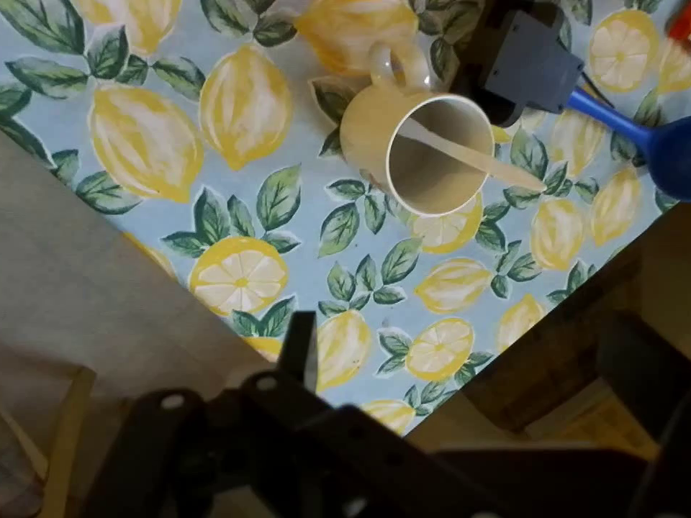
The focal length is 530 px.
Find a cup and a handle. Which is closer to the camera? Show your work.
Cup: at (431, 182), depth ≈ 39.9 cm
Handle: at (412, 60), depth ≈ 34.4 cm
Compare the depths: 34.4 < 39.9
Closer to the camera: handle
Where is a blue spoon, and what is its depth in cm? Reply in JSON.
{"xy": [690, 148], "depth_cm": 51.8}
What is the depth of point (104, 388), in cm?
130.1
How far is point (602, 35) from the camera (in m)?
0.47
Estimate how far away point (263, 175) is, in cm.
41.4
